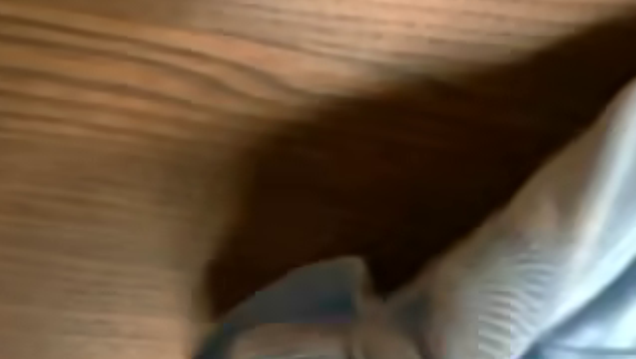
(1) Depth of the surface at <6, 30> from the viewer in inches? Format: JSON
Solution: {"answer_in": 7.8}
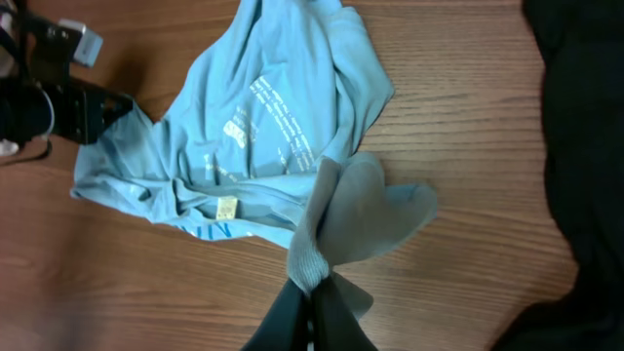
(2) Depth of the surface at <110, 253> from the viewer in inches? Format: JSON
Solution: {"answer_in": 18.8}
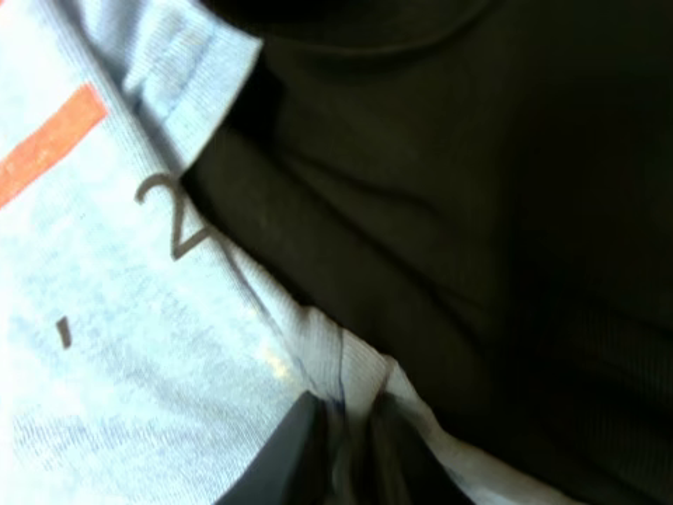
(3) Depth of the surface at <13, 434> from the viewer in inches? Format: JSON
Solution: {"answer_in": 3.8}
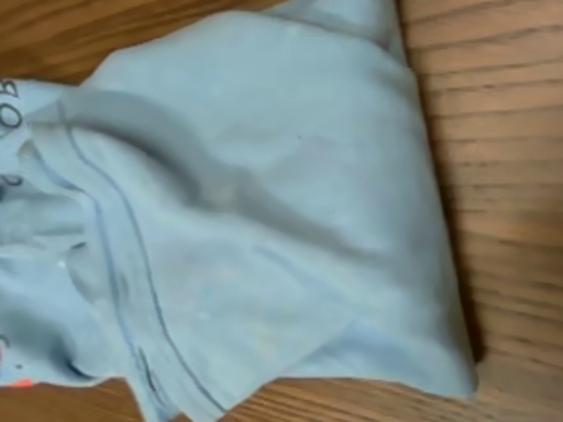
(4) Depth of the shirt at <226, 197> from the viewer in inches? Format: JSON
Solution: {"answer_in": 9.9}
